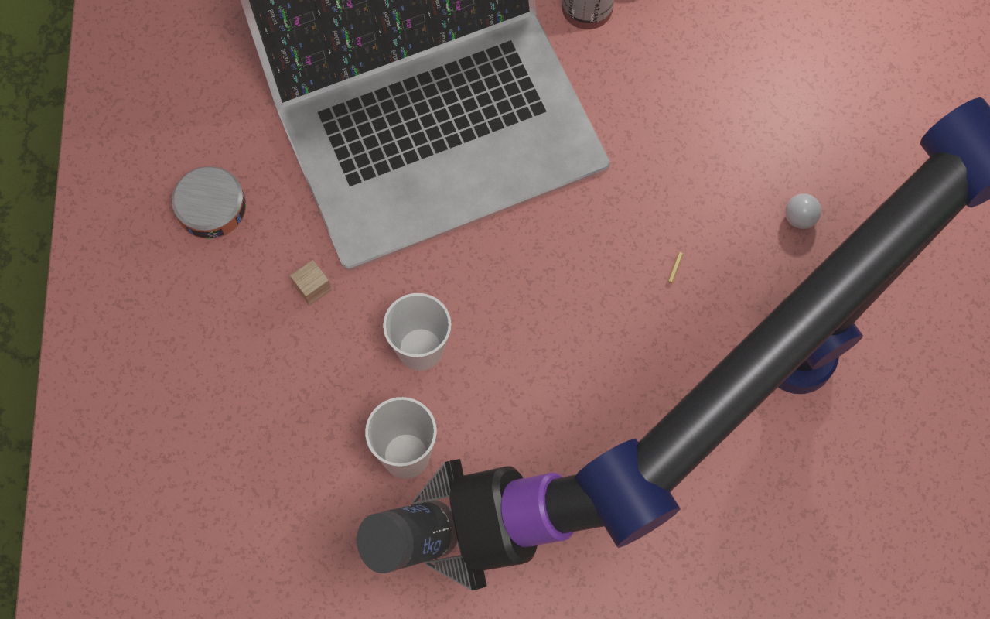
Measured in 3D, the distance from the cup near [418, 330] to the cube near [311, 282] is 0.4 ft.
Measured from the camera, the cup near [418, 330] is 5.4 ft away.
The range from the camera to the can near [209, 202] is 5.5 ft.
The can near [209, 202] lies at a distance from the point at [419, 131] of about 0.9 ft.
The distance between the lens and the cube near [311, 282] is 5.3 ft.
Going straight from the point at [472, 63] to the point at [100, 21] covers 1.6 ft.
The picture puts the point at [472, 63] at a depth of 5.8 ft.
